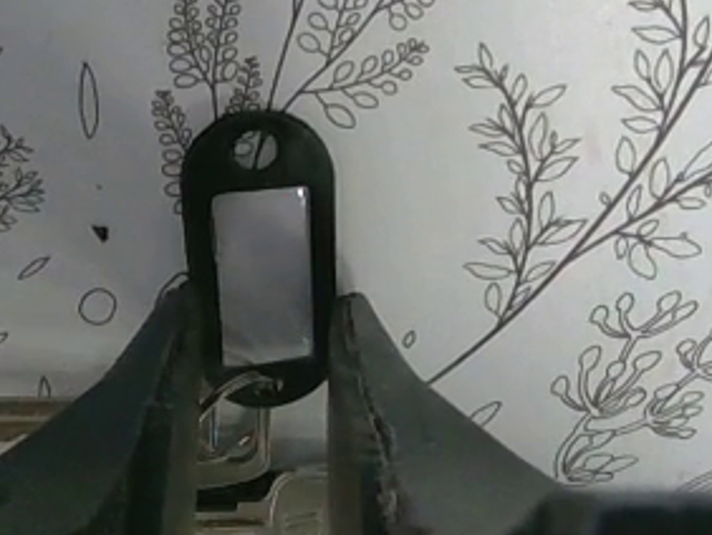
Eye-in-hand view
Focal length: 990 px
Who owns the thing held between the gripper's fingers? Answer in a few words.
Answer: Can't tell from the photo.
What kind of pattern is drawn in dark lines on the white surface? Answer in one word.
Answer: Botanical
Measure the spot at 258,251 to the point at 198,185, straight line.
Answer: Roughly 1.3 cm
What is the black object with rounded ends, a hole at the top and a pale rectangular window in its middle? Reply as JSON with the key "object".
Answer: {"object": "key tag"}
